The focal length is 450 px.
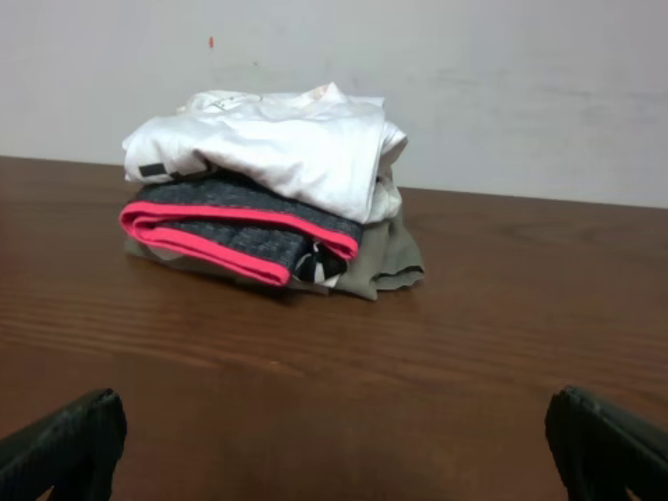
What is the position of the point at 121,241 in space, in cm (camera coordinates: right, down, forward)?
(-21.8, -0.9, 46.6)

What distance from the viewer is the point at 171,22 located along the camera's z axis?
0.547 meters

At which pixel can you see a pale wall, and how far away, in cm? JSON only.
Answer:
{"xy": [517, 84], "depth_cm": 54.4}

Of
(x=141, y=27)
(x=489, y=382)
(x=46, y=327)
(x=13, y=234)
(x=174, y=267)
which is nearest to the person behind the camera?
(x=489, y=382)

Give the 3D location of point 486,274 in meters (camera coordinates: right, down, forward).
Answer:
(0.150, 0.024, 0.443)

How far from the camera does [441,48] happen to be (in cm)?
53.2

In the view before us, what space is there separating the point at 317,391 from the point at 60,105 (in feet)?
1.814

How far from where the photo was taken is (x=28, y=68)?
590 millimetres

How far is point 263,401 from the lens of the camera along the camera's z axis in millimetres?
300

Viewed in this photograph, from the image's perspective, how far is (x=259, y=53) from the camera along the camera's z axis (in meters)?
0.555

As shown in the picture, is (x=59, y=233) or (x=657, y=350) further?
(x=59, y=233)

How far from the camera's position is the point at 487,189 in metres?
0.614

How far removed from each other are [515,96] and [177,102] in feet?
1.414

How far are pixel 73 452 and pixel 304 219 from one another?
10.65 inches

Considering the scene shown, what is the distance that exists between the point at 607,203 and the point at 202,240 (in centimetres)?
53.7

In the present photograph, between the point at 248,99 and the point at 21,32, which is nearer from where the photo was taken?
the point at 248,99

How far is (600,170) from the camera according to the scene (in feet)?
1.926

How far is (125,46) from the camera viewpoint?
22.27 inches
